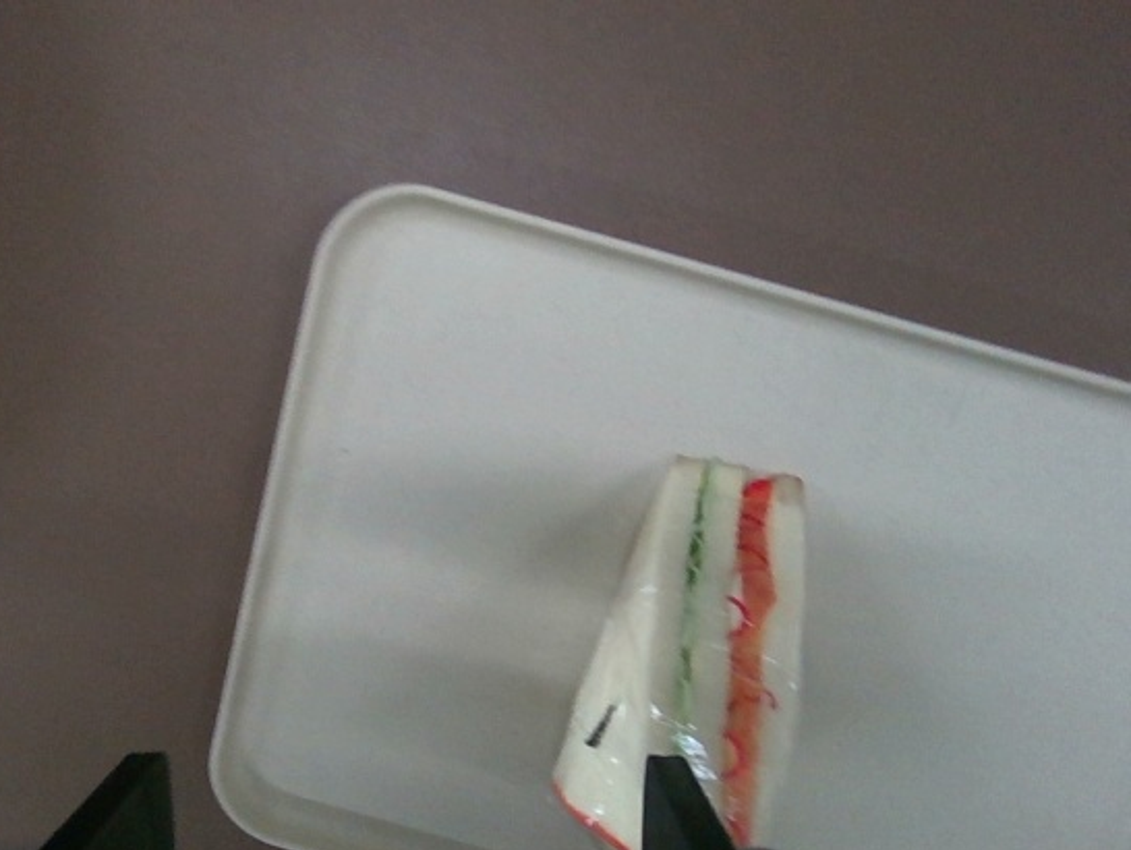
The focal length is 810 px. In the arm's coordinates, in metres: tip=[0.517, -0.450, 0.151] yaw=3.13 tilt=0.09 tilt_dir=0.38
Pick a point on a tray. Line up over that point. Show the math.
Tray: pixel (502, 374)
Where the gripper would land: (472, 568)
Error right in the image ≈ 0.011 m
Error up in the image ≈ 0.073 m
Image right, in the arm's axes = (cos(yaw), sin(yaw)) = (cos(3.13), sin(3.13)) = (-1.000, 0.012)
Image up, in the arm's axes = (-sin(yaw), cos(yaw)) = (-0.012, -1.000)
Move = error right × image right + error up × image up = 0.011 × (-1.000, 0.012) + 0.073 × (-0.012, -1.000) = (-0.012, -0.073) m
Target = tip + move = (0.517, -0.450) + (-0.012, -0.073) = (0.505, -0.523) m
Distance to move = √((-0.012)² + (-0.073)²) = 0.074 m
Lined up to begin with (within 0.02 m)? 0.074 ≥ 0.02, so no
